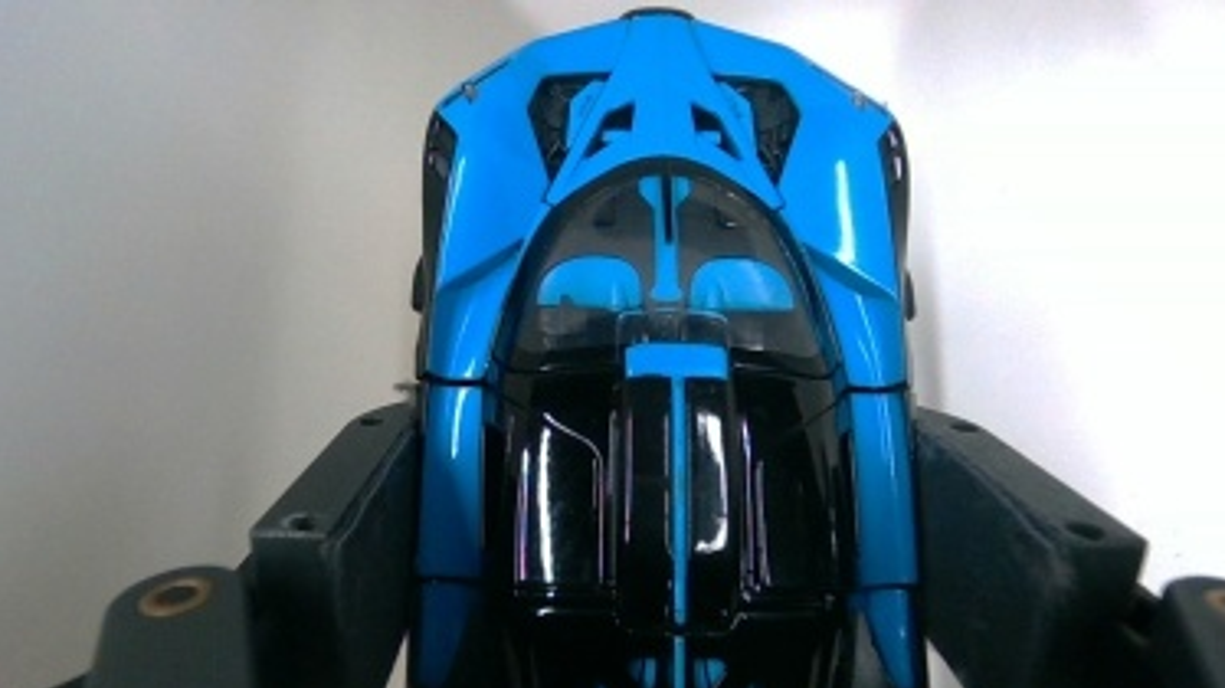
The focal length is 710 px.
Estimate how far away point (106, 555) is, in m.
0.20
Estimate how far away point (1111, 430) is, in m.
0.15
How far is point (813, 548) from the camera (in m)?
0.08
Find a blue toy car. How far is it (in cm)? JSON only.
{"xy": [659, 286], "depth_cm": 8.7}
